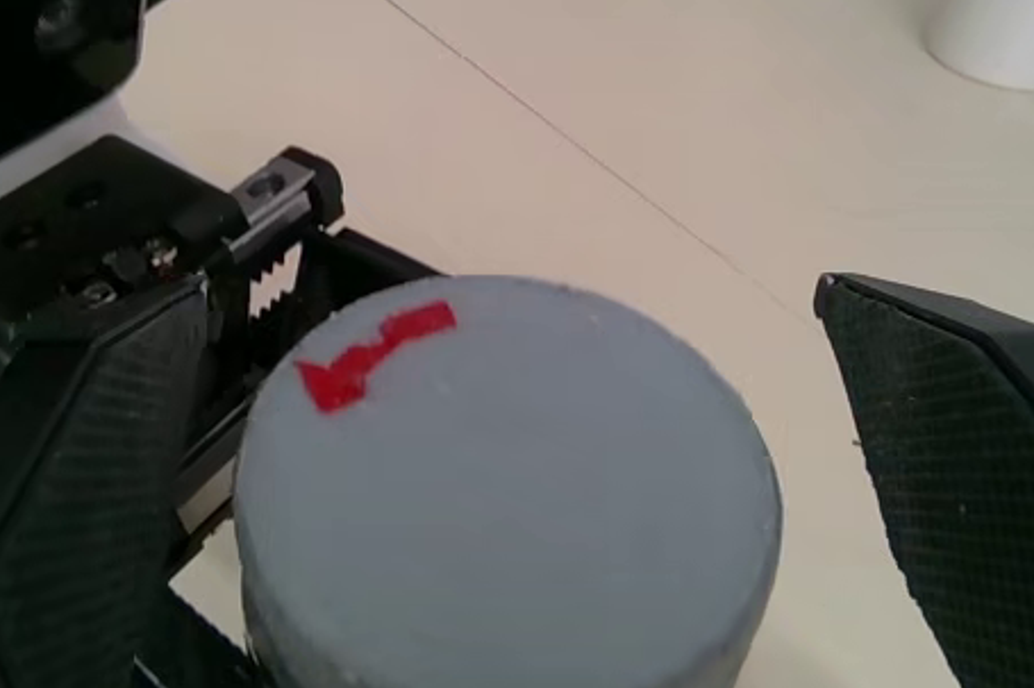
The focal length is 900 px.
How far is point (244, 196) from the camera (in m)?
0.136
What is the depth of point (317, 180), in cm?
14.2
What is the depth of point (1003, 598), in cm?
7.0
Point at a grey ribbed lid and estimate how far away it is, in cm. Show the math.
Pixel: (510, 555)
Endpoints: (237, 527), (780, 527)
Size in the image = 780 - 237 = 543 px
True size ≈ 4.4 cm
Distance = focal length · true size / size in the image = 900 · 4.4 / 543 = 7.3 cm
